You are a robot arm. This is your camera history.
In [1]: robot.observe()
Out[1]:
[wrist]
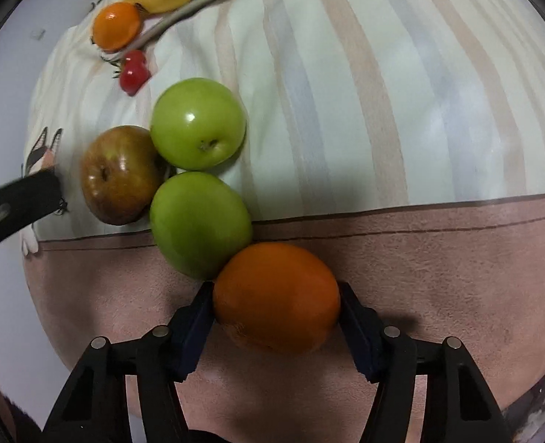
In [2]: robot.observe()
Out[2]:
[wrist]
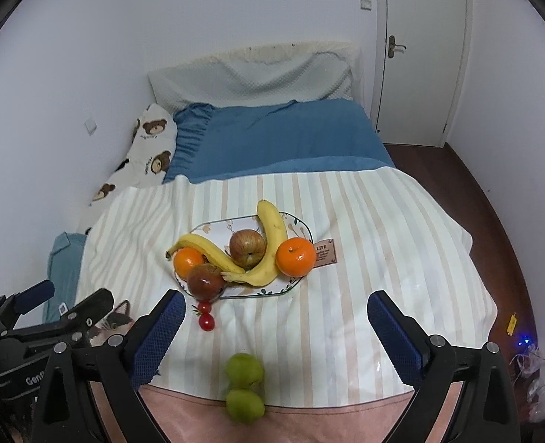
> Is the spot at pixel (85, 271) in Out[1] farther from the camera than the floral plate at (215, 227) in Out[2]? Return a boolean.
False
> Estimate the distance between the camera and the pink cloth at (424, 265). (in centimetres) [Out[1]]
9.8
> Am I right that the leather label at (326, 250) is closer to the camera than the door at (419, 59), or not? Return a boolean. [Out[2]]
True
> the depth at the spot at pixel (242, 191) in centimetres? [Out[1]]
12.9
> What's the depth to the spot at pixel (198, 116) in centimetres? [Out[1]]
9.9
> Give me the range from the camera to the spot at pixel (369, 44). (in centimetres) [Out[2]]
111.0
